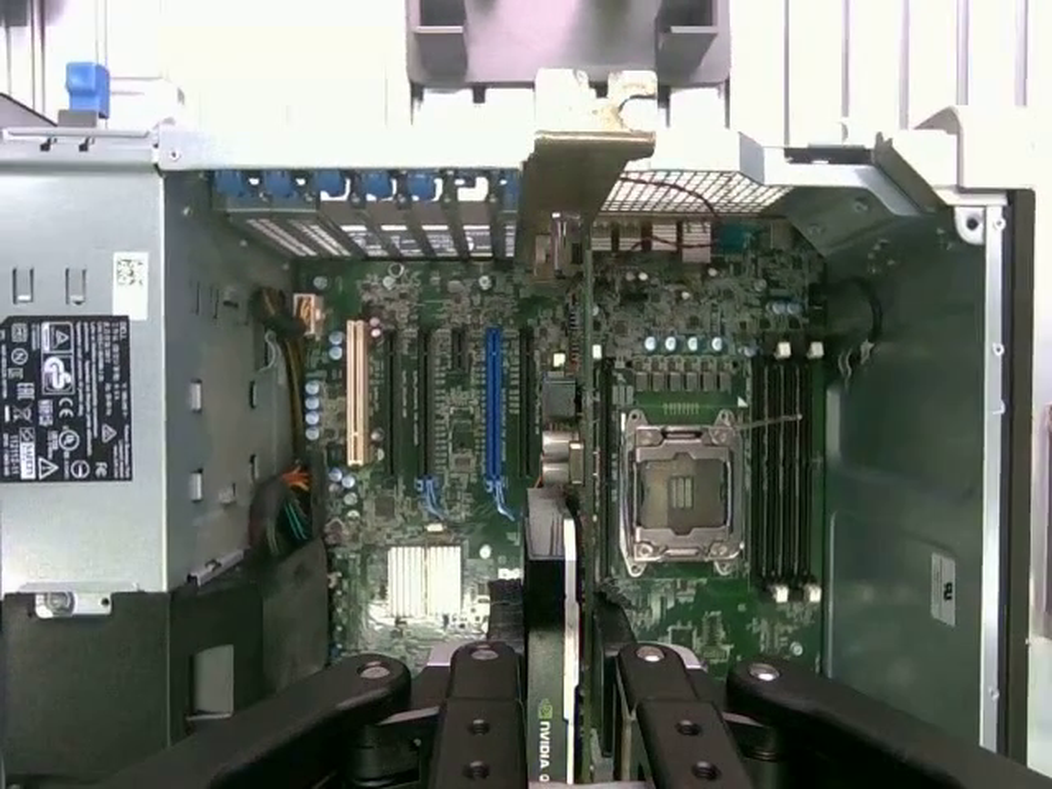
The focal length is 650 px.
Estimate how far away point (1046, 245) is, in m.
0.252
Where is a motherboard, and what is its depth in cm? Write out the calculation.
Position in the image: (462, 385)
Opposite edges: (320, 473), (820, 442)
Size in the image = √((820 − 320)² + (473 − 442)²) = 501 px
Actual size ≈ 30.9 cm
Depth = focal length × actual size / size in the image = 650 × 30.9 / 501 = 40.1 cm
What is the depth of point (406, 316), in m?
0.396
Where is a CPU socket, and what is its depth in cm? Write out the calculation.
Position in the image: (681, 469)
Opposite edges: (679, 427), (682, 561)
Size in the image = √((682 − 679)² + (561 − 427)²) = 134 px
Actual size ≈ 8.3 cm
Depth = focal length × actual size / size in the image = 650 × 8.3 / 134 = 40.3 cm
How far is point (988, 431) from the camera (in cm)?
25.5
